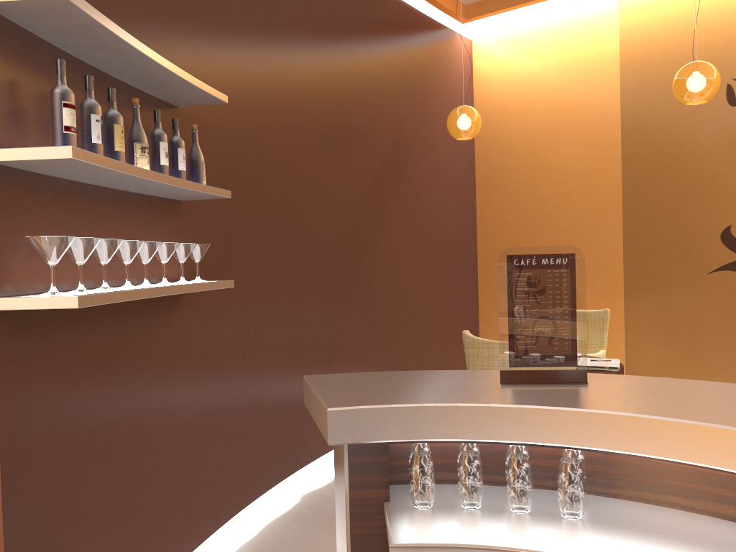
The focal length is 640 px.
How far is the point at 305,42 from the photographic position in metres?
4.41

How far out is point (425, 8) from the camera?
6.11m

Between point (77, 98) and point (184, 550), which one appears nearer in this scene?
point (77, 98)

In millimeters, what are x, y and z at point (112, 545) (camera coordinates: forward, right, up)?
(2437, -977, -1029)

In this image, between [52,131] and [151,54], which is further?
[151,54]

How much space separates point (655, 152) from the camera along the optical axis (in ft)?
18.9

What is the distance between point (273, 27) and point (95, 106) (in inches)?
86.6

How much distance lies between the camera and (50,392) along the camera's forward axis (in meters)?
2.08

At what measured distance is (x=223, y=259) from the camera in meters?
3.44

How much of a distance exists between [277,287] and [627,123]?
382 centimetres

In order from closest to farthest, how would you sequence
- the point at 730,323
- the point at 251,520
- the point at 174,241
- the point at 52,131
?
the point at 52,131
the point at 174,241
the point at 251,520
the point at 730,323

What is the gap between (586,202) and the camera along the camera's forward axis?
6165 mm

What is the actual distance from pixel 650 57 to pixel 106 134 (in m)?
5.16

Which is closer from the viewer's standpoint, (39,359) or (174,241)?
(39,359)

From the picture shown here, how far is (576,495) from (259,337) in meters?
2.52

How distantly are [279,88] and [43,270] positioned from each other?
7.89ft

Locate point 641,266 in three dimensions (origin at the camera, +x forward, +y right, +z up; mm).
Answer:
(5879, 2523, 89)

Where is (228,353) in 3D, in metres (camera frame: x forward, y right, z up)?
(3.47, -0.76, -0.42)

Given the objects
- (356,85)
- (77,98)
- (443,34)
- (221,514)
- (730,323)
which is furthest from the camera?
(443,34)

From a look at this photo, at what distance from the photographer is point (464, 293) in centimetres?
665

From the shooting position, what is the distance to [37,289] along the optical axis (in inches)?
79.6

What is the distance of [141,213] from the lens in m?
2.71

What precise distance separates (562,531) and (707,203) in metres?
4.86
